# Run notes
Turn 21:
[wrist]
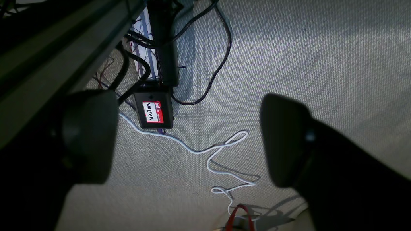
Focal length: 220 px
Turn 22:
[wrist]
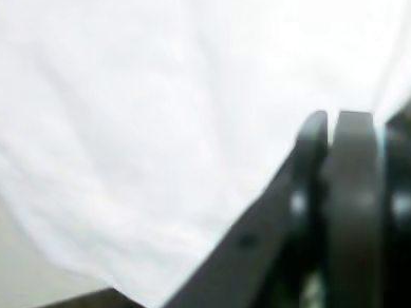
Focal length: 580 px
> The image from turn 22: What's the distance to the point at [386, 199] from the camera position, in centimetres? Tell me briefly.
Roughly 8.9cm from the viewpoint.
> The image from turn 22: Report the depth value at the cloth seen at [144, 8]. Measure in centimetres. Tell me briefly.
About 17.4cm.
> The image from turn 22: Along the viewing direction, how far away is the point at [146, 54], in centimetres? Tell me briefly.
The point at [146, 54] sits about 17.5cm away.
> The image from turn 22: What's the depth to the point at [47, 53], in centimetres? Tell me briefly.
Approximately 20.5cm.
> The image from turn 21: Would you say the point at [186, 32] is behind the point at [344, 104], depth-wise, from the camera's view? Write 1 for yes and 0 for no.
0
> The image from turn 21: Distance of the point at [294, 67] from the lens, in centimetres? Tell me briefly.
Estimated at 64.1cm.
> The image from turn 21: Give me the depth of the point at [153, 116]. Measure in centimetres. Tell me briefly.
About 60.9cm from the camera.
